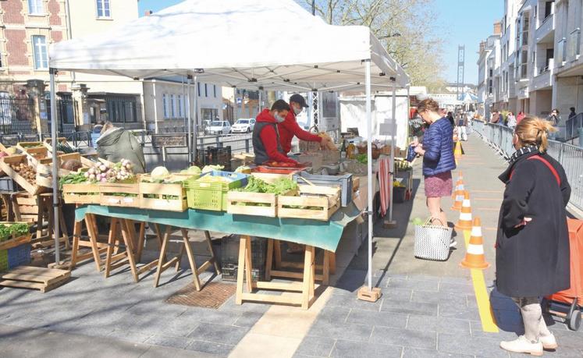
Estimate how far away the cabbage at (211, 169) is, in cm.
627.0
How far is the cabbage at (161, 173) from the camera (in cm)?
587.1
